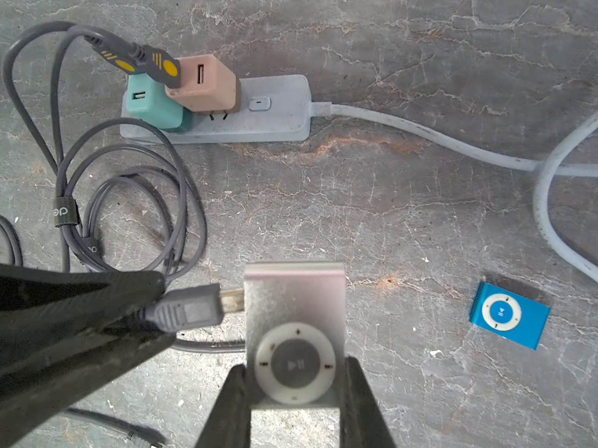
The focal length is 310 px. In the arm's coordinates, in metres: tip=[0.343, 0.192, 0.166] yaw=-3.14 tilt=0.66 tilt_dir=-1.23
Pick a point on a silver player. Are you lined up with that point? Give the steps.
Silver player: pixel (294, 300)
Spot straight below the gripper: (289, 390)
Error right in the image ~ 0.004 m
Error up in the image ~ 0.027 m
Image right, in the arm's axes = (cos(yaw), sin(yaw)) = (cos(-3.14), sin(-3.14)) = (-1.000, -0.002)
Image up, in the arm's axes = (-sin(yaw), cos(yaw)) = (0.002, -1.000)
Move = error right * image right + error up * image up = 0.004 * (-1.000, -0.002) + 0.027 * (0.002, -1.000) = (-0.004, -0.027) m
New position = tip + move = (0.343, 0.192) + (-0.004, -0.027) = (0.339, 0.165) m
Distance to move = sqrt((-0.004)**2 + (-0.027)**2) = 0.027 m
Lined up (within 0.02 m)? 0.027 >= 0.02, so no
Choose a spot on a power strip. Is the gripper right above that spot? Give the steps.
Power strip: pixel (277, 112)
Spot straight below the gripper: (289, 390)
Error right in the image ~ -0.042 m
Error up in the image ~ 0.147 m
Image right, in the arm's axes = (cos(yaw), sin(yaw)) = (cos(-3.14), sin(-3.14)) = (-1.000, -0.002)
Image up, in the arm's axes = (-sin(yaw), cos(yaw)) = (0.002, -1.000)
Move = error right * image right + error up * image up = -0.042 * (-1.000, -0.002) + 0.147 * (0.002, -1.000) = (0.042, -0.147) m
New position = tip + move = (0.343, 0.192) + (0.042, -0.147) = (0.385, 0.045) m
Distance to move = sqrt(0.042**2 + (-0.147)**2) = 0.153 m
Lined up (within 0.02 m)? 0.153 >= 0.02, so no
